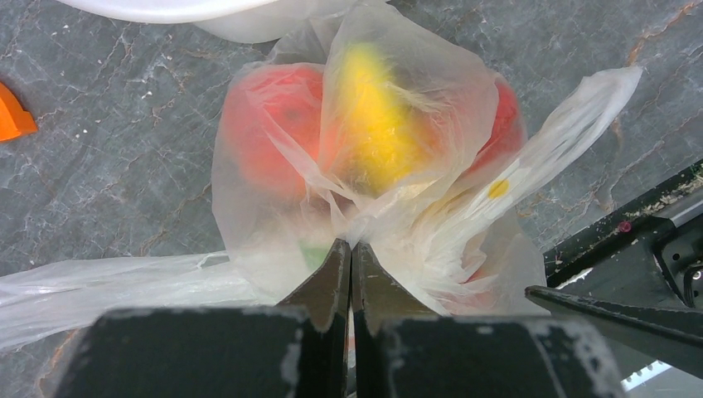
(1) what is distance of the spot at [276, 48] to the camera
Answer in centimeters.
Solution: 26 centimeters.
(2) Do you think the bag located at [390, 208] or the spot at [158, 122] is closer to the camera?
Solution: The bag located at [390, 208].
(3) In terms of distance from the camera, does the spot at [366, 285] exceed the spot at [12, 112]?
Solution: No.
